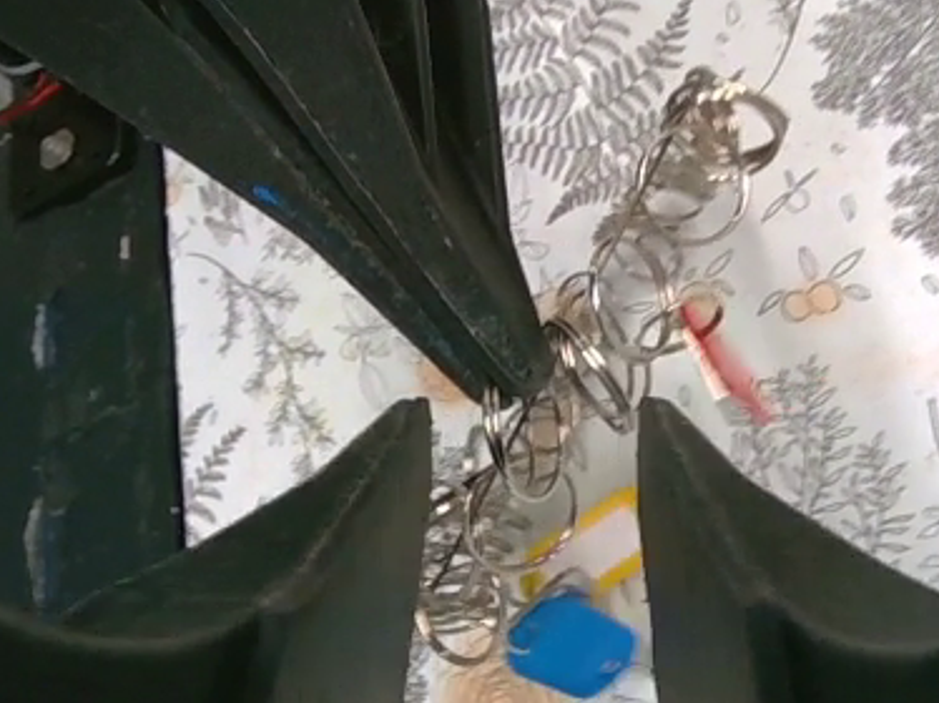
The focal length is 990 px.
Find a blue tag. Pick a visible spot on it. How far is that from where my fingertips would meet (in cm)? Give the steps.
Where the fingertips would meet: at (531, 424), depth: about 14.9 cm
Blue tag: at (571, 649), depth: about 25.6 cm
Forward = object depth - fingertip depth = 25.6 - 14.9 = 10.7 cm
Right of the fingertips: about 0.9 cm
Down from the fingertips: about 7.2 cm
Total distance = sqrt(forward^2 + right^2 + down^2) = sqrt(10.7^2 + 0.9^2 + 7.2^2) = 12.9 cm
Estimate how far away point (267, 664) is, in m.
0.062
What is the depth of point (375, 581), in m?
0.099
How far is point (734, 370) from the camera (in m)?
0.280
